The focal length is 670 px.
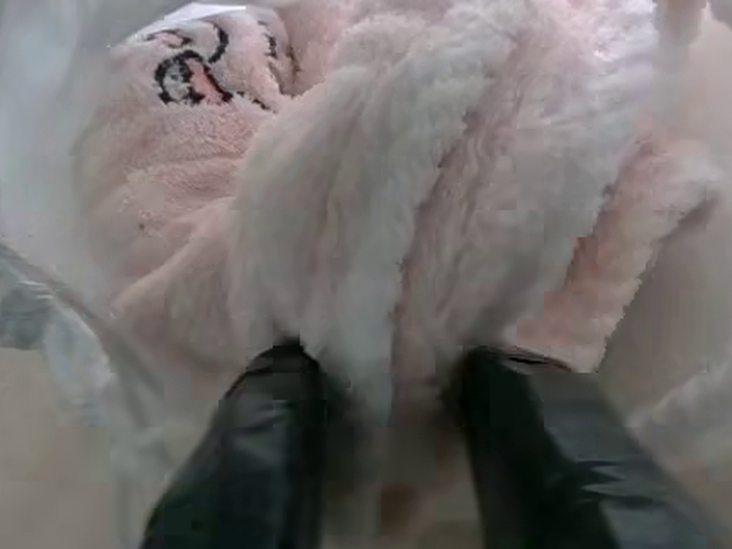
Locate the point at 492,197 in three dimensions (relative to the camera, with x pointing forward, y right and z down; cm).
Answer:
(7.7, 1.4, -0.9)

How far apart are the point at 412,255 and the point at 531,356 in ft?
0.06

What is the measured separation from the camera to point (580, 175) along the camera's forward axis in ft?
0.26

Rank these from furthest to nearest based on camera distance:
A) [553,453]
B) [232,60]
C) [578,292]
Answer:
[232,60], [578,292], [553,453]

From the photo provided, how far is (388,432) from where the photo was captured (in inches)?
3.42

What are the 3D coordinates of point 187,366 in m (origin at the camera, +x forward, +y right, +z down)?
(0.111, -0.030, 0.016)

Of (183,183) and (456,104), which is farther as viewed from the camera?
(183,183)

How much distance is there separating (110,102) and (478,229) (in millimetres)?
86

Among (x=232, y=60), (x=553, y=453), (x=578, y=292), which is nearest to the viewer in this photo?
(x=553, y=453)

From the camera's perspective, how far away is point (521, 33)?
0.08m

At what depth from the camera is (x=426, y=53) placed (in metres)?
0.08

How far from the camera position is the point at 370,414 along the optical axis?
0.08m

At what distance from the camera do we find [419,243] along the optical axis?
0.08 m

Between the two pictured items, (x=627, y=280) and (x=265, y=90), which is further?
(x=265, y=90)

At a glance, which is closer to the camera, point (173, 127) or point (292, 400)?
point (292, 400)

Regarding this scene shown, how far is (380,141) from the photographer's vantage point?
7.5cm

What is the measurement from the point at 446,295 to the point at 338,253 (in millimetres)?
13

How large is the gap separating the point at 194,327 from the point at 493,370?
5.3 centimetres

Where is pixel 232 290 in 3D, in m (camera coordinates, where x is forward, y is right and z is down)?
(0.096, -0.019, 0.002)

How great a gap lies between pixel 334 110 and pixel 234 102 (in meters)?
0.06

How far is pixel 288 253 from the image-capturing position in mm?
82

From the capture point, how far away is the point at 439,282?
78mm

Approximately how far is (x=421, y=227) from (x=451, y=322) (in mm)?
12
